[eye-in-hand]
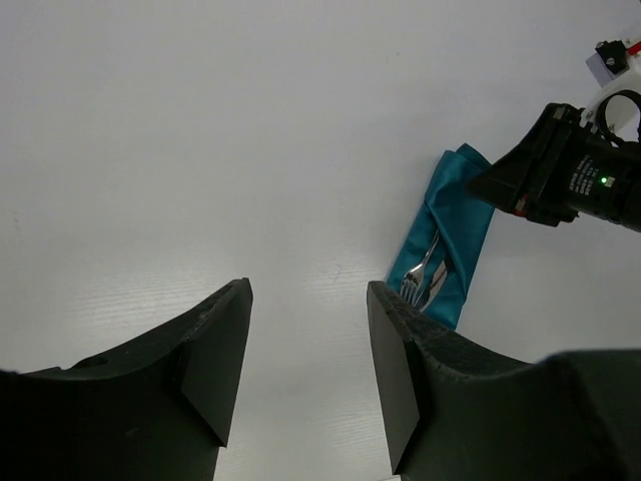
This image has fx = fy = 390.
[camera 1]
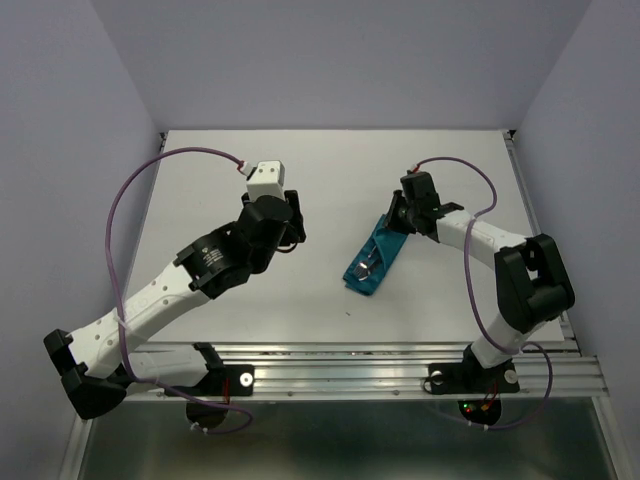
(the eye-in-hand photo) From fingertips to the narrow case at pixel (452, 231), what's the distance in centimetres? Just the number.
34.9
